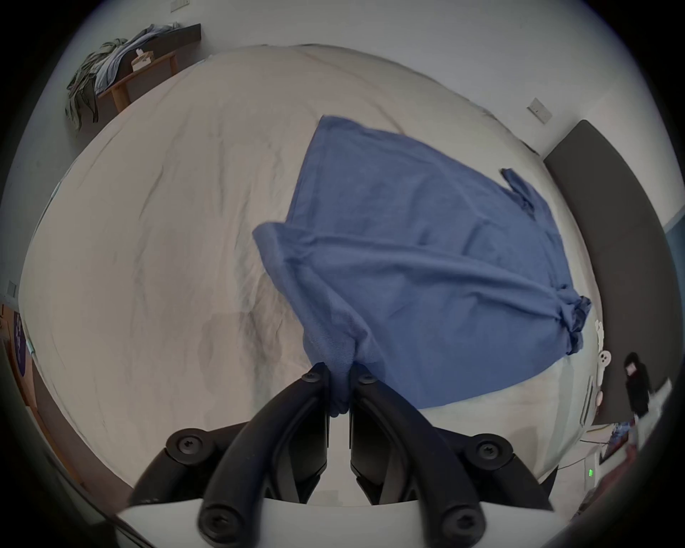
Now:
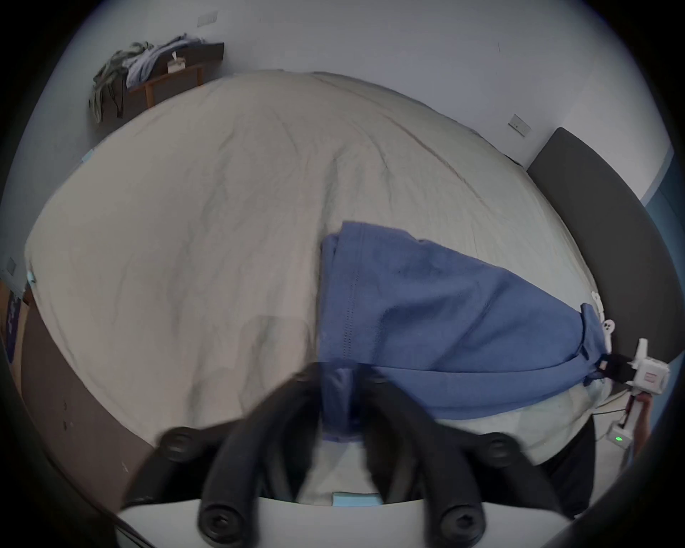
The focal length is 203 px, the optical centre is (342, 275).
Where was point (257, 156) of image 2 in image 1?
[175, 221]
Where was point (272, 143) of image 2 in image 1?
[195, 192]
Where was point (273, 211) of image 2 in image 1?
[187, 333]
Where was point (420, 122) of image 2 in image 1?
[421, 106]
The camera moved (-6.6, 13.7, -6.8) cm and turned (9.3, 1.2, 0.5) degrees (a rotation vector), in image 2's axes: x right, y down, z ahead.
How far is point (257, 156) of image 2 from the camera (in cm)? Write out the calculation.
In image 1: (175, 221)
Lens distortion: too large to triangulate
Estimated depth ≈ 23.6 cm
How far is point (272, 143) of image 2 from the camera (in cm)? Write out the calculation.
In image 1: (195, 192)
Lens distortion: too large to triangulate
Estimated depth ≈ 25.8 cm
